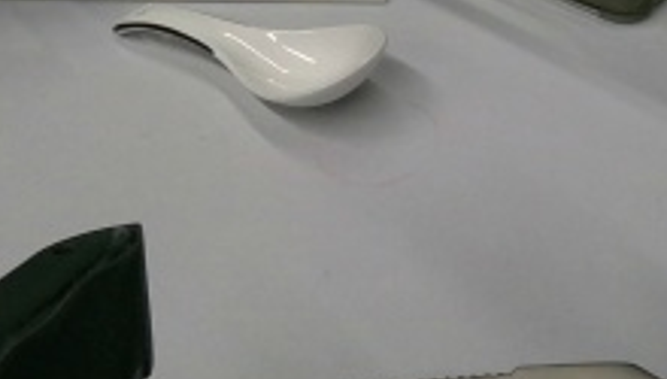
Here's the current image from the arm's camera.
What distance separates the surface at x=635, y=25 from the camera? 22.2 centimetres
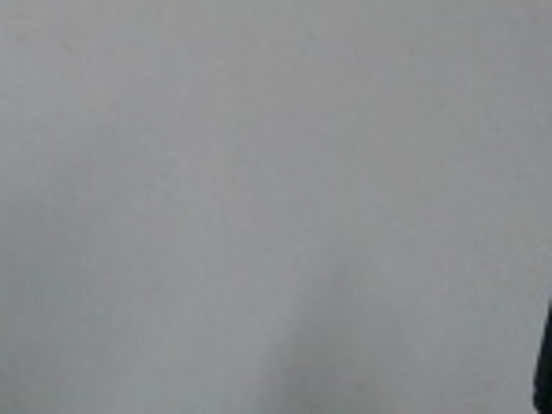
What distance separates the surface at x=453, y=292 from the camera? 17.0 centimetres
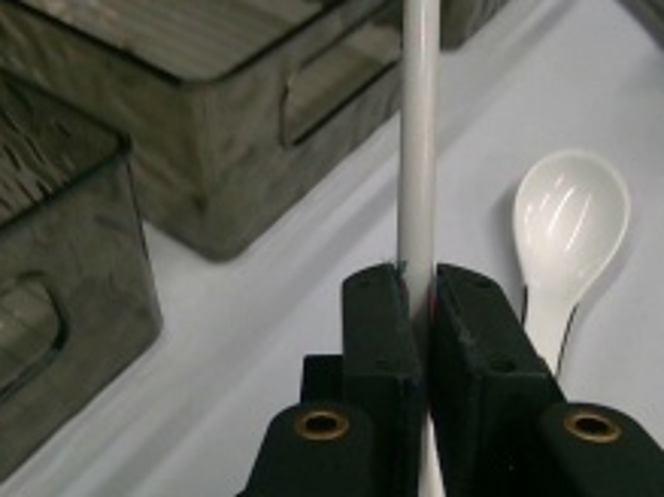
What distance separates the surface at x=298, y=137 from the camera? 24.1 centimetres
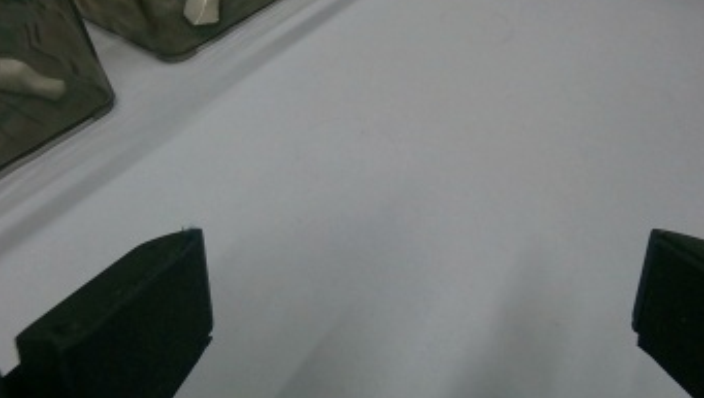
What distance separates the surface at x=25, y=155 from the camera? 17.2 centimetres
